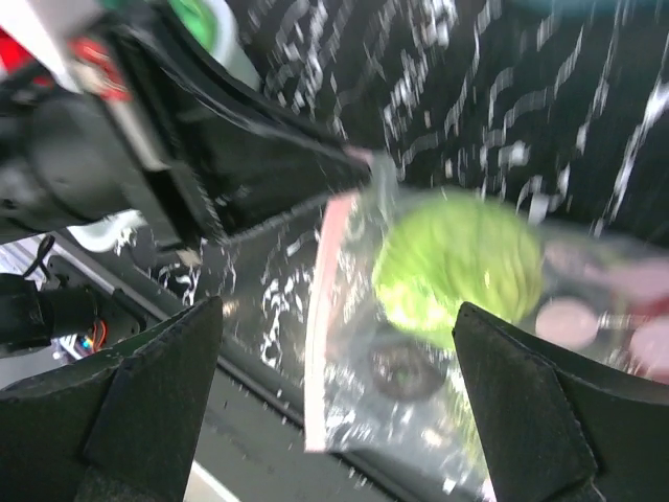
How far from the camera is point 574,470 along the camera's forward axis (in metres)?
0.073

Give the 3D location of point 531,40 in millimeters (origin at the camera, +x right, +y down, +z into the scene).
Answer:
(155, -173, 325)

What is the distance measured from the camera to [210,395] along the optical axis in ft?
1.542

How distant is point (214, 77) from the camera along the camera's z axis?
0.593 ft

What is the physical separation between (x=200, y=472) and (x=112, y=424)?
1.552 ft

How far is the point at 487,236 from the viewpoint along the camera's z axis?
0.756ft

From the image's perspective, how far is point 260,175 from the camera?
0.622 feet

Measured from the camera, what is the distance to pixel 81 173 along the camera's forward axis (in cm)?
16.6

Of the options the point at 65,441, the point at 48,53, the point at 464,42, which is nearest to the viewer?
the point at 65,441

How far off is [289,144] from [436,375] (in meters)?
0.256

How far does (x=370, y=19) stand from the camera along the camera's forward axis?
38.0cm

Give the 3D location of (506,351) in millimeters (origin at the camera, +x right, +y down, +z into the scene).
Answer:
(42, 24, 103)

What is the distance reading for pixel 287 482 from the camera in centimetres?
42.9

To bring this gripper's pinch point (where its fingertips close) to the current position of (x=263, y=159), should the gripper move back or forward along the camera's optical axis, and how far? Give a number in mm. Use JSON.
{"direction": "forward", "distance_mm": 36}

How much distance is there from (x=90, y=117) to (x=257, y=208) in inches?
3.10

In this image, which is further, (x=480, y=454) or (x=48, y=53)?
(x=480, y=454)

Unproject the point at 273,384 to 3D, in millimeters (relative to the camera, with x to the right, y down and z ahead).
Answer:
(-70, 138, 438)

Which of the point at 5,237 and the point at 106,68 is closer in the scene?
the point at 106,68

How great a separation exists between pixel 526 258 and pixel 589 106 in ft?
0.542

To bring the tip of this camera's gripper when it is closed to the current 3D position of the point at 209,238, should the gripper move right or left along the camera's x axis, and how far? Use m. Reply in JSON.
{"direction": "left", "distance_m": 0.059}

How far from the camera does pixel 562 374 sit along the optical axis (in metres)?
0.081

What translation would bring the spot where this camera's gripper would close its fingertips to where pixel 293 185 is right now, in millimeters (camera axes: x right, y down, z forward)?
(-20, -53, 48)

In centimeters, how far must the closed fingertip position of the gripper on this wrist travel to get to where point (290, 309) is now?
28.3

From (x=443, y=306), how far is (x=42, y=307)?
1.501 ft

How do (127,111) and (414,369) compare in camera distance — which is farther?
(414,369)

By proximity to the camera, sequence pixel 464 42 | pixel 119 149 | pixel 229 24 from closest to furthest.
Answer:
pixel 119 149 < pixel 229 24 < pixel 464 42
